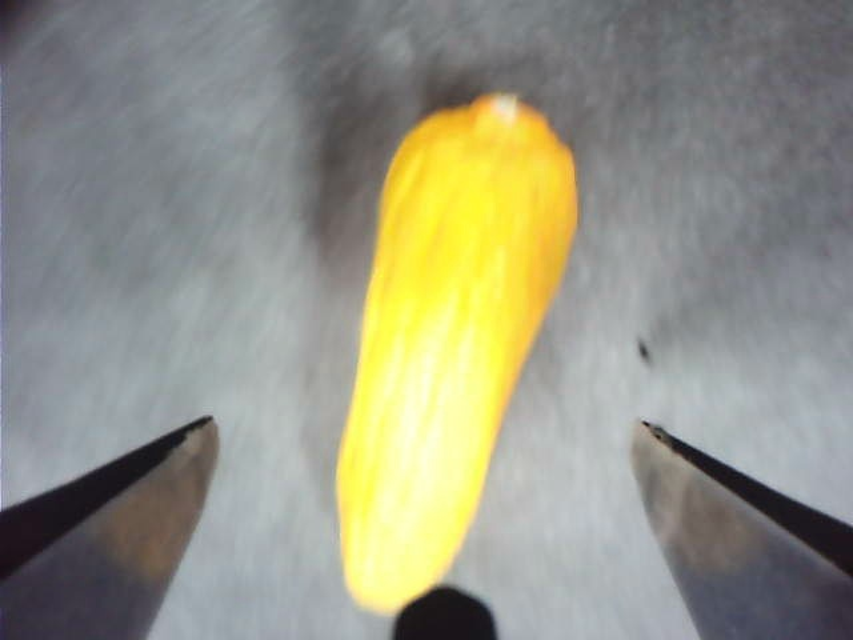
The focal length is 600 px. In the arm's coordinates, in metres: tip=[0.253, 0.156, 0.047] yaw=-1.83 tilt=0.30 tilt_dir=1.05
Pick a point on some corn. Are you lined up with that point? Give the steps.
Corn: pixel (453, 347)
Going straight down, the gripper lands at: (436, 434)
Offset right in the picture ≈ 0.004 m
Offset up in the picture ≈ 0.022 m
Picture right, in the arm's axes = (cos(yaw), sin(yaw)) = (cos(-1.83), sin(-1.83)) = (-0.256, -0.967)
Picture up, in the arm's axes = (-sin(yaw), cos(yaw)) = (0.967, -0.256)
Move = offset right × picture right + offset up × picture up = 0.004 × (-0.256, -0.967) + 0.022 × (0.967, -0.256) = (0.020, -0.009) m
New position = tip + move = (0.253, 0.156) + (0.020, -0.009) = (0.273, 0.147) m
Distance to move = √(0.020² + (-0.009)²) = 0.022 m
Lined up (within 0.02 m)? 0.022 ≥ 0.02, so no
